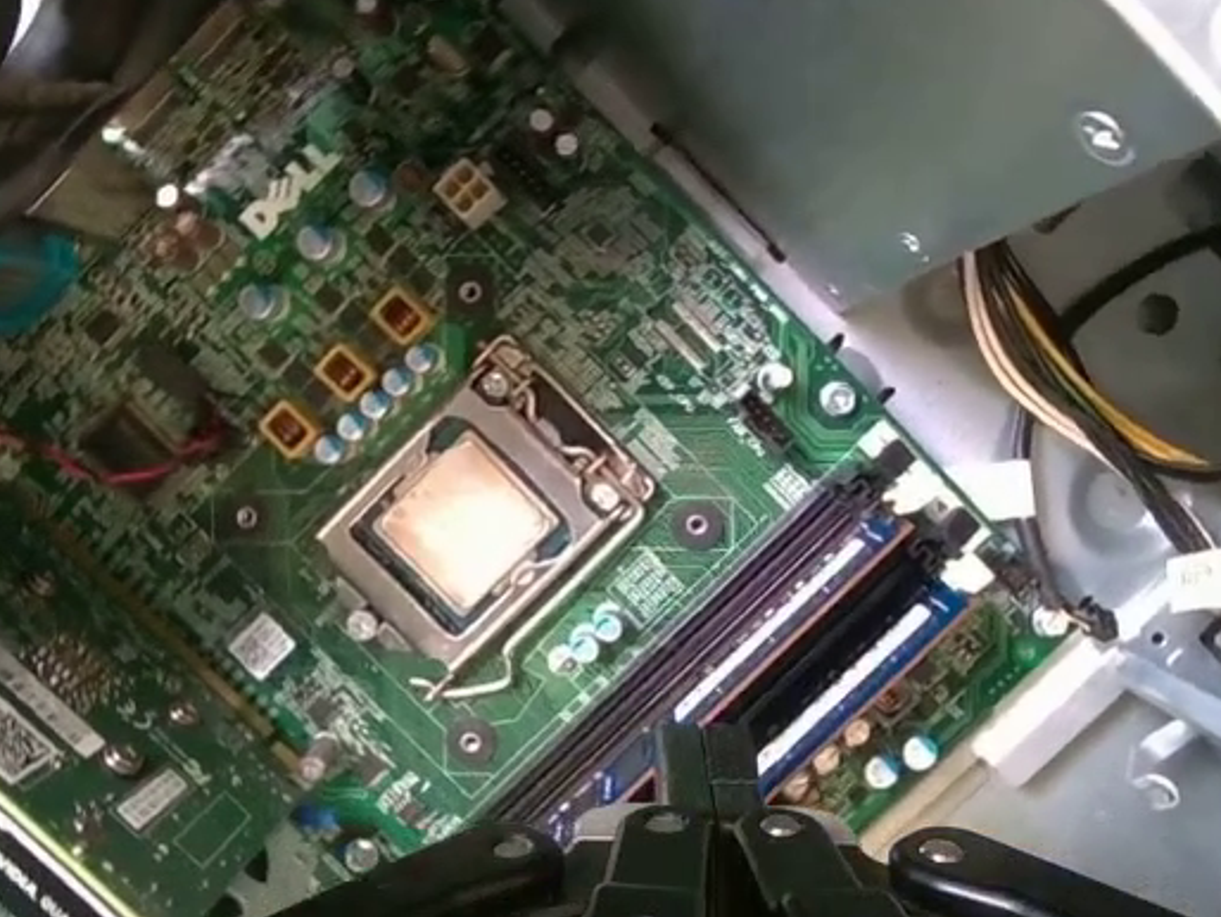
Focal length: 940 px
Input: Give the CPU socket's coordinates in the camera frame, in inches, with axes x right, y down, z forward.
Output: (-1.0, 0.2, 8.5)
